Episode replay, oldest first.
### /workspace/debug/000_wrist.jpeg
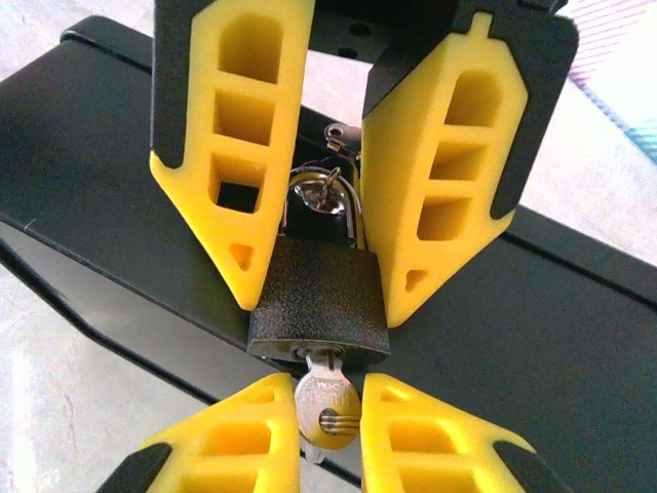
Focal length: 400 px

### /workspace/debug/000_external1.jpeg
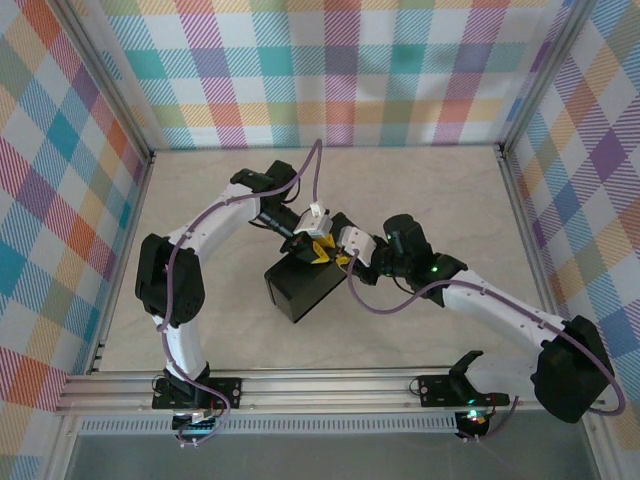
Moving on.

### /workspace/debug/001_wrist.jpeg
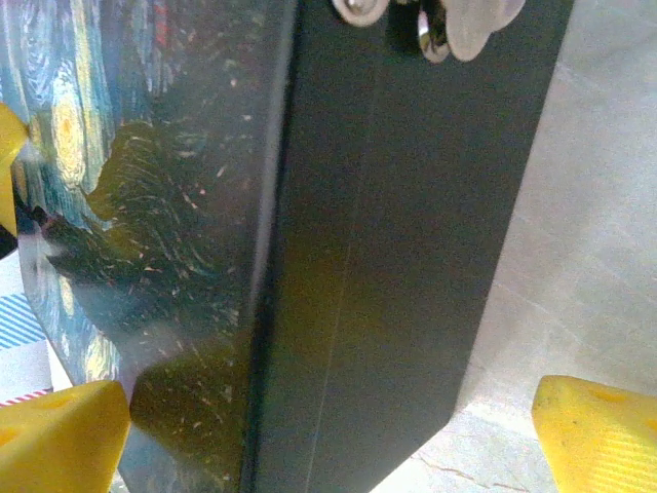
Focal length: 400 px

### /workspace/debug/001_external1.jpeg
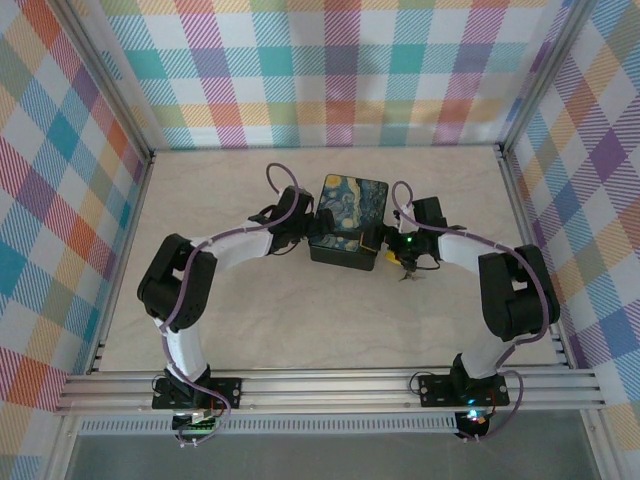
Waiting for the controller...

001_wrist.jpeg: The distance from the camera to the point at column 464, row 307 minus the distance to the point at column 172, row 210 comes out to 39 millimeters.
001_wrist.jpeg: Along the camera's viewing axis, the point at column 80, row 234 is 108 millimeters out.
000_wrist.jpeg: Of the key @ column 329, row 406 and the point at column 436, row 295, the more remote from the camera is the point at column 436, row 295.
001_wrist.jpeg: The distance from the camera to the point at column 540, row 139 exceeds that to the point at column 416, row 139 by 36 millimeters.
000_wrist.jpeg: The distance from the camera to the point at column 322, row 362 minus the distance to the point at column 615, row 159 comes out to -369 millimeters.
